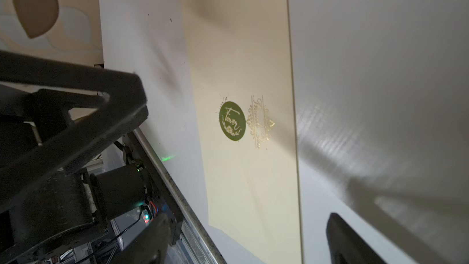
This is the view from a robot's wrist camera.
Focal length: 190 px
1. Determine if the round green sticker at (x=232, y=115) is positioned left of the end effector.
yes
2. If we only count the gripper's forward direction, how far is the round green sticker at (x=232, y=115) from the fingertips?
7.7 cm more.
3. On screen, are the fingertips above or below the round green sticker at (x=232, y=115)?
The fingertips appear below the round green sticker at (x=232, y=115) in the picture.
